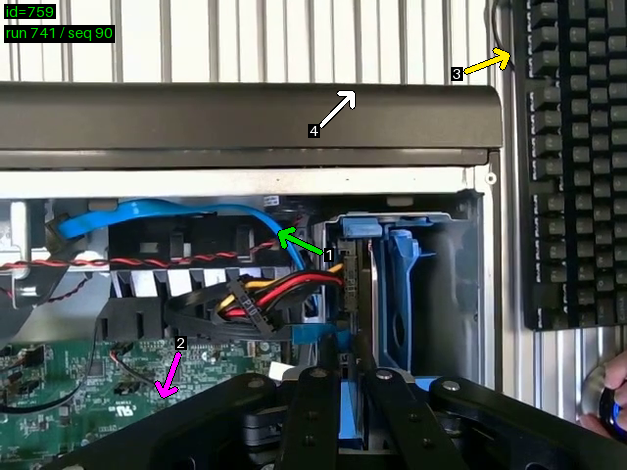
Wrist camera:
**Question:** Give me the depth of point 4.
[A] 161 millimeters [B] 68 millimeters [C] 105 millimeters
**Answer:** [A] 161 millimeters

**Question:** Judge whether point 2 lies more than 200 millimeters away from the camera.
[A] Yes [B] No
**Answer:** [A] Yes

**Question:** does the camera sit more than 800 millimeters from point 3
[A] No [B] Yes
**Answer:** [A] No

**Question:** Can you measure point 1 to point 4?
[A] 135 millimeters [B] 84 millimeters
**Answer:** [B] 84 millimeters

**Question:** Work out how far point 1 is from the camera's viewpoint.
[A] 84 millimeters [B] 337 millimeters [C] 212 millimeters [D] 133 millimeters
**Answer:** [C] 212 millimeters

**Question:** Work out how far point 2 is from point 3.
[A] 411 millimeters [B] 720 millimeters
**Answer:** [A] 411 millimeters

